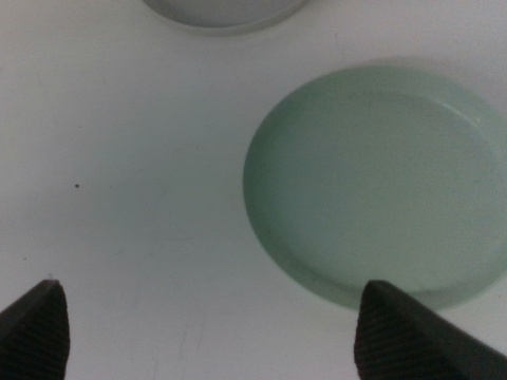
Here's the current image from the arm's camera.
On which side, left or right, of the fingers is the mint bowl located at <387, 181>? right
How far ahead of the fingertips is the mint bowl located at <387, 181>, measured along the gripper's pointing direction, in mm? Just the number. 223
